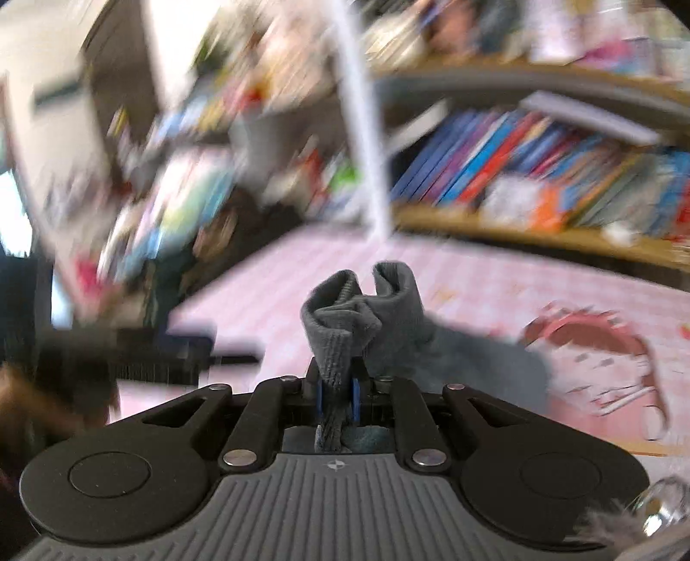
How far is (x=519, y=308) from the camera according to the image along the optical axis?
0.392m

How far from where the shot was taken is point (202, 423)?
65 mm

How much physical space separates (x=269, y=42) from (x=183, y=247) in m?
0.481

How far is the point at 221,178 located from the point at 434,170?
45.8cm

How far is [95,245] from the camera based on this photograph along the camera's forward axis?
1.837 meters

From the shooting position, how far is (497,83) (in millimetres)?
461

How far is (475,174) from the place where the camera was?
55.2 centimetres

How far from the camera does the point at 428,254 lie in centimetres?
55.9

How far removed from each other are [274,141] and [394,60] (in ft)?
1.758

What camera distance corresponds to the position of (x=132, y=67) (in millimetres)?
1235

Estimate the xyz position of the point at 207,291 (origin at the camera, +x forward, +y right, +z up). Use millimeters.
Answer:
(577, -238, -8)

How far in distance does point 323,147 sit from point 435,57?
0.493m

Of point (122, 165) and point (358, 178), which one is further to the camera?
point (122, 165)

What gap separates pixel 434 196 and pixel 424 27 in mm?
347

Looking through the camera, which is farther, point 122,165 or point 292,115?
point 122,165

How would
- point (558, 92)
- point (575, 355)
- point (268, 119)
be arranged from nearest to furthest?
point (575, 355)
point (558, 92)
point (268, 119)

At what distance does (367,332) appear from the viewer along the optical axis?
130 millimetres

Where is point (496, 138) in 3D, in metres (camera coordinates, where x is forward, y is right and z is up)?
(0.494, 0.302, 0.274)

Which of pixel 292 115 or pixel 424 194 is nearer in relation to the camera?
pixel 424 194

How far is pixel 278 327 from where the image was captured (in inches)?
17.77

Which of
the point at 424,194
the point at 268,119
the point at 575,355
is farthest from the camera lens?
the point at 268,119

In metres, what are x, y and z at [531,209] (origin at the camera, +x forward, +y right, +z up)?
(0.472, 0.346, 0.135)

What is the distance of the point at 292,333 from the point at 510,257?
1.289 feet
